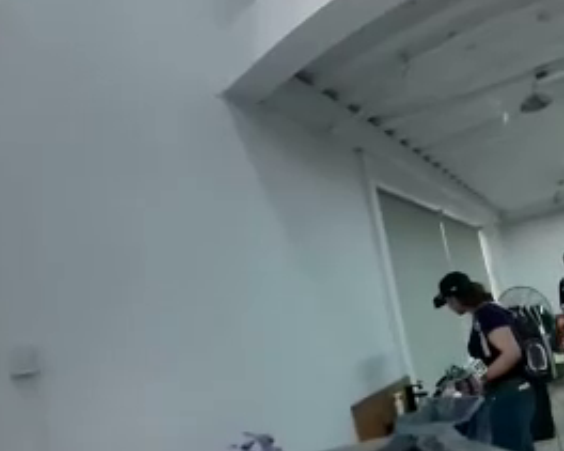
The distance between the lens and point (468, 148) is 2.70 meters.
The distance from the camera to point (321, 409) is 1.41 meters.
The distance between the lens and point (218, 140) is 1.55 meters.
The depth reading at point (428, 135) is 2.53 meters.
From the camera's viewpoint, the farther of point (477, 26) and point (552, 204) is point (552, 204).
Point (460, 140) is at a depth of 2.57 meters.
